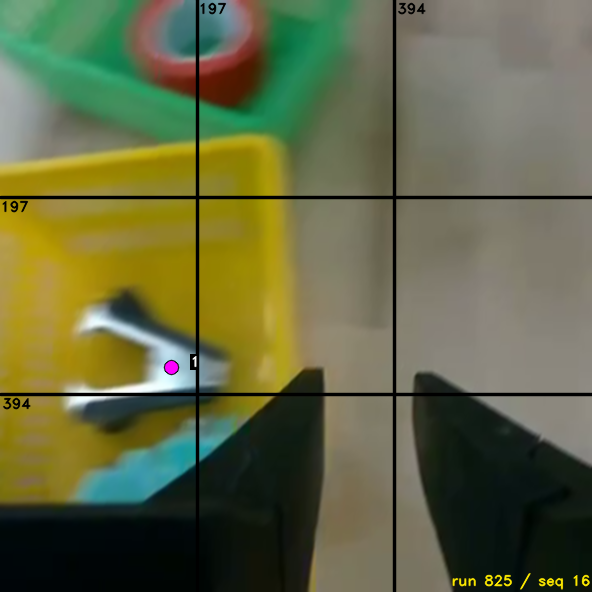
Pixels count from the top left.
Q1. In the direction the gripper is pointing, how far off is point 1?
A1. 80 mm

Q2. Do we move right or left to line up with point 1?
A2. left

